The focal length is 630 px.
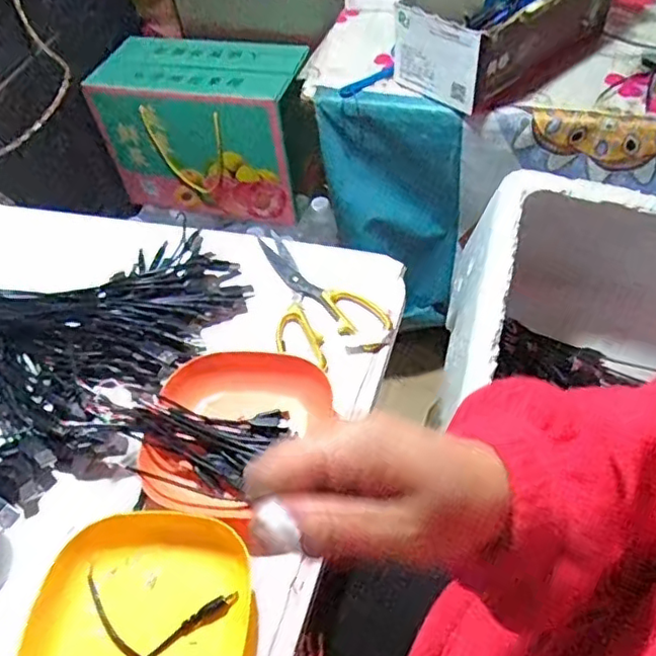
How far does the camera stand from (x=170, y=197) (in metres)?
1.092

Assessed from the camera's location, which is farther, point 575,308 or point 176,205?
point 176,205

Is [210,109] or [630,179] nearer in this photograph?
[630,179]

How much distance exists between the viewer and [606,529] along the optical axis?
0.837ft

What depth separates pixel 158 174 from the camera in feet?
3.469

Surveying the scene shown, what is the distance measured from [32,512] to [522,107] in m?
0.626

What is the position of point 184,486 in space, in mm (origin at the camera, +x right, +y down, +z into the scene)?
(-104, 115, 457)

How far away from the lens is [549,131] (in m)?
0.701

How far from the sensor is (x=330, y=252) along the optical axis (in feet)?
2.027

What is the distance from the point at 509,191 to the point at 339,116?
0.241m

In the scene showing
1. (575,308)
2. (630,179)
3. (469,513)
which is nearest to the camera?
(469,513)

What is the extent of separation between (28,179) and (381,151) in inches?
24.65

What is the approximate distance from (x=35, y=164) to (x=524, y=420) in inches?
39.32

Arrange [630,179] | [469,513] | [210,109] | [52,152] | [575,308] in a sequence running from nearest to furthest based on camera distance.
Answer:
1. [469,513]
2. [630,179]
3. [575,308]
4. [210,109]
5. [52,152]

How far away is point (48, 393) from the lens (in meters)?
0.516

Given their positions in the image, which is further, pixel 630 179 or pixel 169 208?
pixel 169 208

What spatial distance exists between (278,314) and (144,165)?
0.614 meters

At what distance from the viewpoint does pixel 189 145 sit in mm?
992

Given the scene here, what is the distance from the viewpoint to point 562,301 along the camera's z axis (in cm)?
79.9

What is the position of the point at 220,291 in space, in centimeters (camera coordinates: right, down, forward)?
(-10.0, -3.4, 58.4)

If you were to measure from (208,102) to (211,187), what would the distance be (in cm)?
16.0

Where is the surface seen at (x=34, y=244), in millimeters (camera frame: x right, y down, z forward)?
(-317, -90, 678)

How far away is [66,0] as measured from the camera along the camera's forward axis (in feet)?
2.992
